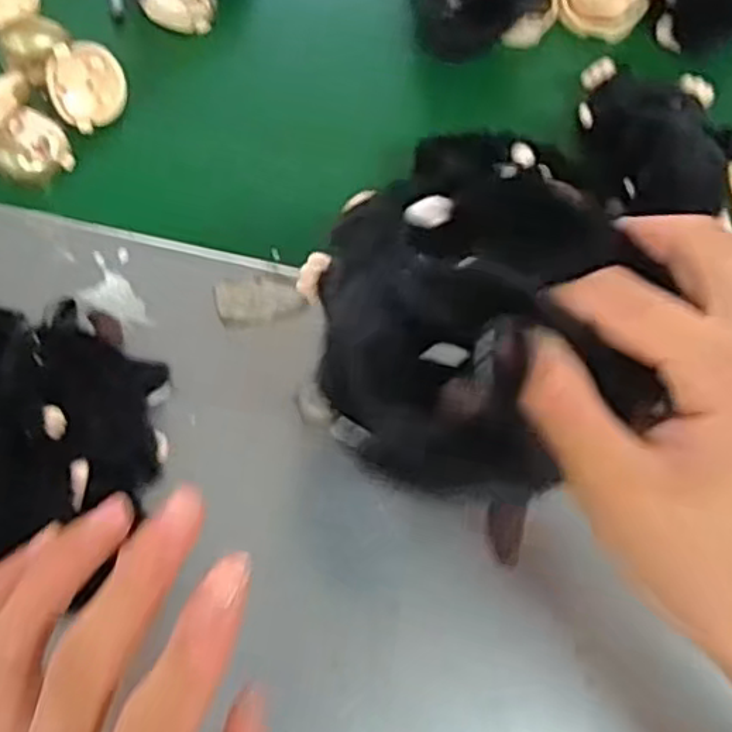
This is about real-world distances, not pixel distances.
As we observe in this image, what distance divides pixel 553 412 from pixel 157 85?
14.58 inches

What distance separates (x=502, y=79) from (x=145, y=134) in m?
0.24

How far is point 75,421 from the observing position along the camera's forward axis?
36.3cm

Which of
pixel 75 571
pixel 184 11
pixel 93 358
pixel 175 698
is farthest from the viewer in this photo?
pixel 184 11

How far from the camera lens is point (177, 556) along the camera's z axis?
232mm

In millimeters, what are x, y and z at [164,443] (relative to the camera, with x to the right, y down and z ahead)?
(-100, 37, 394)

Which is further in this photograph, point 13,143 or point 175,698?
point 13,143

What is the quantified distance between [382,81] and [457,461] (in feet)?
1.21

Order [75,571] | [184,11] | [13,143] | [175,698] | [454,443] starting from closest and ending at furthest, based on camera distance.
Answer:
[175,698], [75,571], [454,443], [13,143], [184,11]

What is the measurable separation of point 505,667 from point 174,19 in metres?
0.43

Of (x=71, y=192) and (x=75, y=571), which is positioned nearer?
(x=75, y=571)

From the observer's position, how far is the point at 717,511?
9.86 inches

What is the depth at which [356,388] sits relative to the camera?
273 millimetres

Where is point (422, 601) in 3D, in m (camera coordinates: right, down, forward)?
(0.022, 0.105, 0.398)

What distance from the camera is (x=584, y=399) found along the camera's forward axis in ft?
0.85

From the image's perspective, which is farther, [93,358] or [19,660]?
[93,358]

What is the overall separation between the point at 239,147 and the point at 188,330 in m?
0.17

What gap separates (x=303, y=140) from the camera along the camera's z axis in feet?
1.77

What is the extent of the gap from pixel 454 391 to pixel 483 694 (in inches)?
7.11

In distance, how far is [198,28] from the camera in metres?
0.52

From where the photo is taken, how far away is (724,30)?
52.6cm

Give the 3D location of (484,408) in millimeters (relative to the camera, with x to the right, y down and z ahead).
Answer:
(34, 11, 265)

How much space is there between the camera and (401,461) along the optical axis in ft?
0.89
